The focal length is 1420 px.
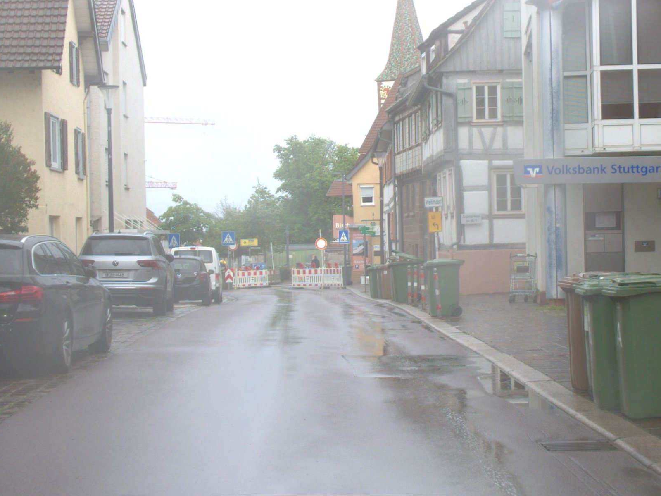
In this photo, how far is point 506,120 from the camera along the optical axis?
139 ft

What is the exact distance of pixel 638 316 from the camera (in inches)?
418

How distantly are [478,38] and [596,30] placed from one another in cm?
1395

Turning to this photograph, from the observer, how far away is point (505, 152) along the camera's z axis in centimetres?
4246

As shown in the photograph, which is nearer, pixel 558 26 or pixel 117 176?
pixel 558 26

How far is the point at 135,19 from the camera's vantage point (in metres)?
54.9

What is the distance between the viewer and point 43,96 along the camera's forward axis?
39.3 m

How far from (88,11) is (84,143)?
4.61 metres

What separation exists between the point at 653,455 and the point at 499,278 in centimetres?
3187

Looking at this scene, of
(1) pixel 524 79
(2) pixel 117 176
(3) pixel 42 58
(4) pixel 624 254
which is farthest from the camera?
(2) pixel 117 176

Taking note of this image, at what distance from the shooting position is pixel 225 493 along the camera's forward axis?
8062 millimetres

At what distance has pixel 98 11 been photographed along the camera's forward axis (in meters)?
45.7

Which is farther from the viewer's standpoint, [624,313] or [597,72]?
[597,72]

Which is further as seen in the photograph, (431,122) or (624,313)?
(431,122)

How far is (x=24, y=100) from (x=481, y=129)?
44.1 feet

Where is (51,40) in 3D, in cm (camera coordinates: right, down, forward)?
(-775, -572, 3922)

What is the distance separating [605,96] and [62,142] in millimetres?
17516

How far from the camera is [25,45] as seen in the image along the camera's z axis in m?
38.9

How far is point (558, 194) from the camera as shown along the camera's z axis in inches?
1179

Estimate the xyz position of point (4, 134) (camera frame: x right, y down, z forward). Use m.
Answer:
(-7.39, -2.55, 32.00)

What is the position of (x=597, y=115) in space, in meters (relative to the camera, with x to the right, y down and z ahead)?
(5.34, -2.65, 28.37)

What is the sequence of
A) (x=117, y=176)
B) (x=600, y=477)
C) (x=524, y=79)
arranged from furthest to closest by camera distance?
(x=117, y=176) > (x=524, y=79) > (x=600, y=477)

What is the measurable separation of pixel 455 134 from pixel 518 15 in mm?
3980
